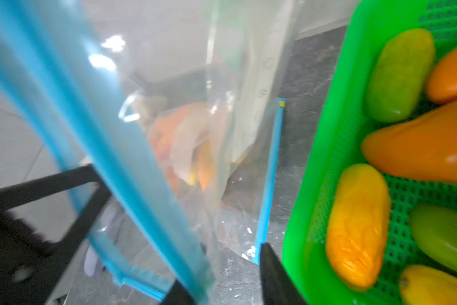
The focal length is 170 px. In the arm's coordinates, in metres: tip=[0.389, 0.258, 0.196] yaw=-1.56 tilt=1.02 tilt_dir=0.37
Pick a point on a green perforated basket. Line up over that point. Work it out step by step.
Green perforated basket: pixel (342, 104)
Where the gripper would land: (279, 248)
Offset right in the image ≈ 0.083 m
Offset up in the image ≈ 0.132 m
Image right, in the arm's axes = (cos(yaw), sin(yaw)) = (cos(-1.56), sin(-1.56)) = (0.011, -1.000)
Image up, in the arm's axes = (-sin(yaw), cos(yaw)) = (1.000, 0.011)
Move = offset right × image right + offset up × image up = 0.083 × (0.011, -1.000) + 0.132 × (1.000, 0.011) = (0.133, -0.082) m
New position = tip + move = (0.389, 0.258) + (0.133, -0.082) = (0.522, 0.176) m
Distance to move = √(0.133² + (-0.082)²) = 0.156 m
Already lined up (within 0.02 m)? 0.156 ≥ 0.02, so no
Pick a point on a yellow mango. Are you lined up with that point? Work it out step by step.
Yellow mango: pixel (359, 214)
Where the gripper would land: (279, 248)
Offset right in the image ≈ 0.073 m
Offset up in the image ≈ 0.030 m
Image right, in the arm's axes = (cos(yaw), sin(yaw)) = (cos(-1.56), sin(-1.56)) = (0.011, -1.000)
Image up, in the arm's axes = (-sin(yaw), cos(yaw)) = (1.000, 0.011)
Move = offset right × image right + offset up × image up = 0.073 × (0.011, -1.000) + 0.030 × (1.000, 0.011) = (0.031, -0.073) m
New position = tip + move = (0.389, 0.258) + (0.031, -0.073) = (0.420, 0.185) m
Distance to move = √(0.031² + (-0.073)²) = 0.079 m
Lined up (within 0.02 m)? 0.079 ≥ 0.02, so no
